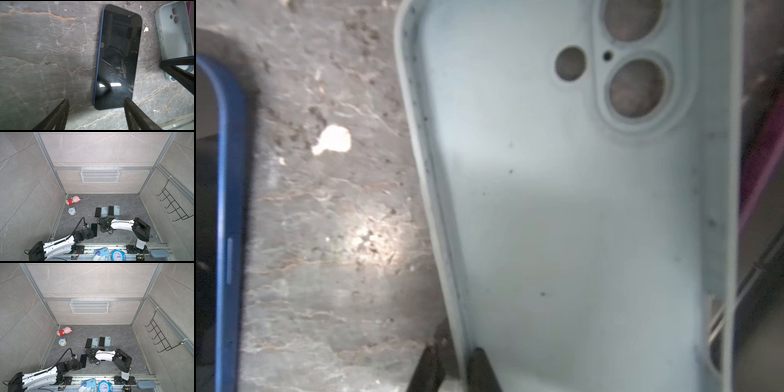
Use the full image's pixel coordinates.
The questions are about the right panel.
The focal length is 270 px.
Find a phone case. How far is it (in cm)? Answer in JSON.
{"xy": [586, 214], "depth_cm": 7.8}
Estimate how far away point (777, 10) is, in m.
0.07
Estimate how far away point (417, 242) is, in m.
0.09
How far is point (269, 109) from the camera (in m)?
0.08
